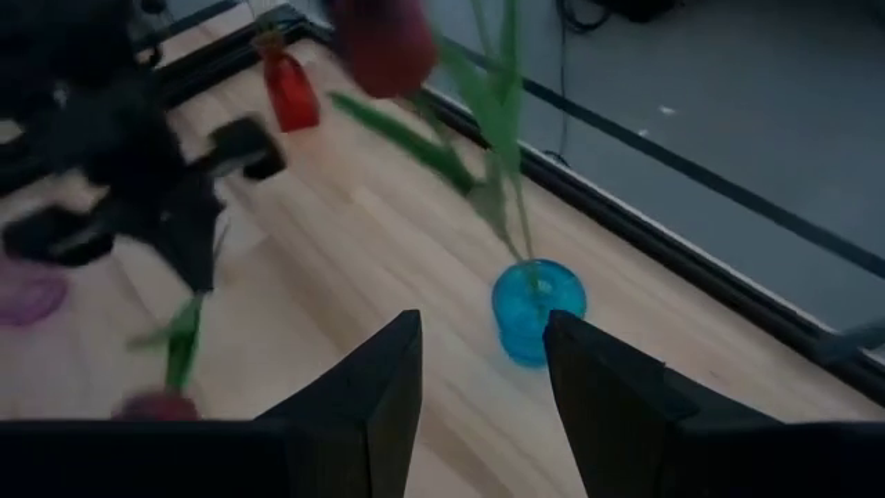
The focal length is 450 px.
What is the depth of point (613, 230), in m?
0.454
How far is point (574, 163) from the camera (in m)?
1.658
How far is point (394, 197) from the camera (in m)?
0.504
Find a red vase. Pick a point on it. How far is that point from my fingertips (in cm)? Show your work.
Where the fingertips would meet: pixel (491, 327), depth ≈ 10.9 cm
Red vase: pixel (291, 90), depth ≈ 54.9 cm
Ahead = object depth − fingertip depth = 54.9 − 10.9 = 44.0 cm
Right of the fingertips ≈ -20.3 cm
Down from the fingertips ≈ -21.5 cm
Distance = √(ahead² + right² + down²) = √(44.0² + (-20.3)² + (-21.5)²) = 53.0 cm
